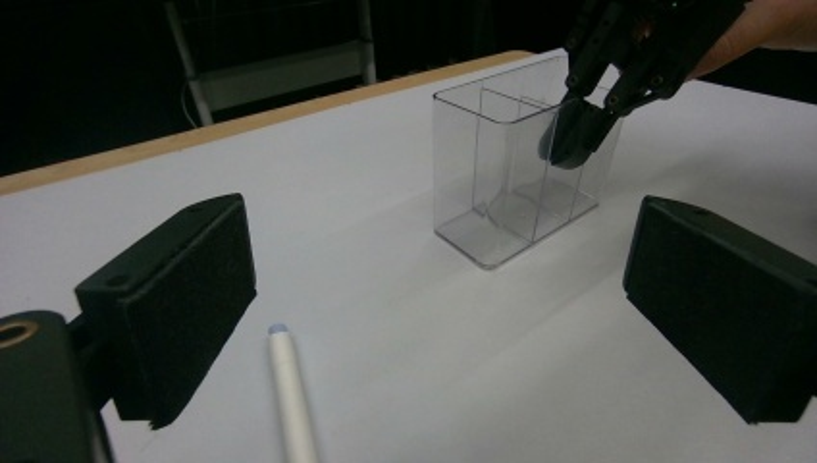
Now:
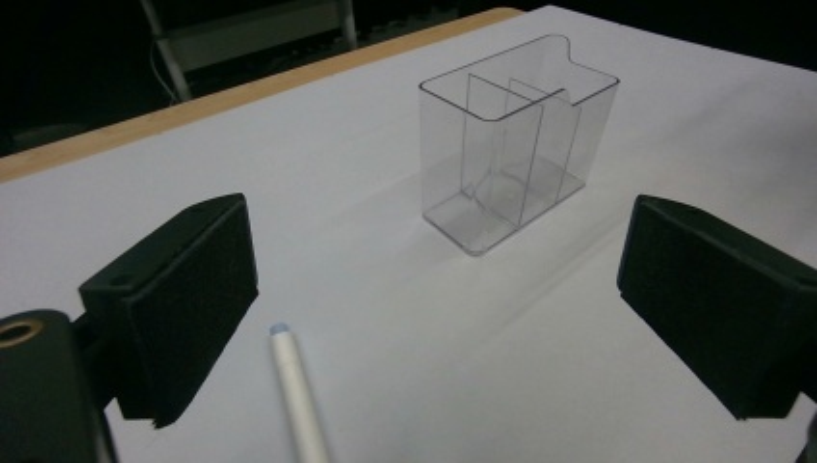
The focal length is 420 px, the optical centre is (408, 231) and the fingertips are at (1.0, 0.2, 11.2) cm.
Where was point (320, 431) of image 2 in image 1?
[312, 434]
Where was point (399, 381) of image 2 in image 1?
[400, 387]
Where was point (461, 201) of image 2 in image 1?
[474, 218]
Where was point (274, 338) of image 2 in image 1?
[272, 338]
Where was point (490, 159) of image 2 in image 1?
[502, 179]
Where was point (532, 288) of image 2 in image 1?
[546, 303]
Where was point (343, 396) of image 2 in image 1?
[339, 400]
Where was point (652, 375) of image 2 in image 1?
[670, 392]
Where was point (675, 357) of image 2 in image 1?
[684, 361]
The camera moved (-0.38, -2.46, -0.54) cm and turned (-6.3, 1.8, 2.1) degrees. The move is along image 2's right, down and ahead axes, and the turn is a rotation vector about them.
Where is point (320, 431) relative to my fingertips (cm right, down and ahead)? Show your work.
Match in image 1: (312, 434)
Lens distortion: small
With the camera's turn undone = (312, 434) rotated by (6.3, -1.8, -2.1) degrees = (309, 384)
Shift in y = 384 − 431 = -47 px
Pixels from centre = 384 − 231 = 153 px
Depth = (focal length × move down − pixels from centre × move ahead) / shift = (420 × (-2.46) − 153 × (-0.54)) / (-47) = (-1033.2 − (-82.62)) / (-47) = -950.58 / (-47) = 20.2 cm
Right of the camera = (x − centre x) × depth / focal length = (320 − 408) × 20.2 / 420 = -4.2 cm
Down from the camera = (y − centre y) × depth / focal length = (431 − 231) × 20.2 / 420 = 9.6 cm
Offset = (right, down, depth) − fingertips = (-4.2, 9.6, 20.2) − (1.0, 0.2, 11.2) = (-5.2, 9.4, 9.0) cm
Between the fingers? no
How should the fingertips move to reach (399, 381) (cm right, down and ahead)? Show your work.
Match in image 1: (400, 387)
Lens distortion: small
With the camera's turn undone = (400, 387) rotated by (6.3, -1.8, -2.1) degrees = (392, 337)
Shift in y = 337 − 381 = -44 px
Pixels from centre = 337 − 231 = 106 px
Depth = (focal length × move down − pixels from centre × move ahead) / shift = (420 × (-2.46) − 106 × (-0.54)) / (-44) = (-1033.2 − (-57.24)) / (-44) = -975.96 / (-44) = 22.2 cm
Right of the camera = (x − centre x) × depth / focal length = (399 − 408) × 22.2 / 420 = -0.5 cm
Down from the camera = (y − centre y) × depth / focal length = (381 − 231) × 22.2 / 420 = 7.9 cm
Offset = (right, down, depth) − fingertips = (-0.5, 7.9, 22.2) − (1.0, 0.2, 11.2) = (-1.5, 7.7, 11.0) cm
Between the fingers? no
